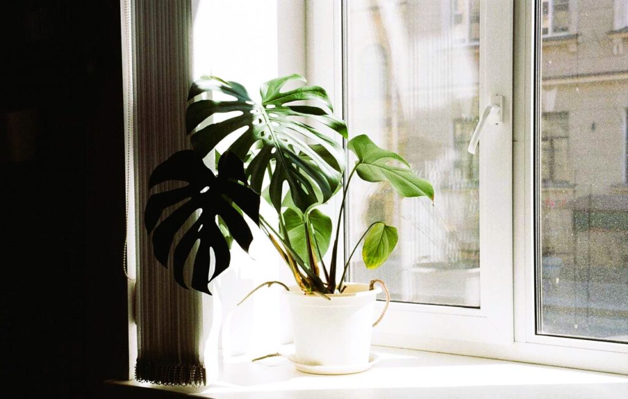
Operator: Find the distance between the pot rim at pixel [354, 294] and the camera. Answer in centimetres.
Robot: About 172.6 cm.
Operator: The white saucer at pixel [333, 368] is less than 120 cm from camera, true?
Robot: No.
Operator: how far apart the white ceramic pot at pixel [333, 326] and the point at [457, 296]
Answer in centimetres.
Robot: About 34.7 cm.
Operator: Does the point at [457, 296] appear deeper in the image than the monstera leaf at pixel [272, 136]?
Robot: Yes.
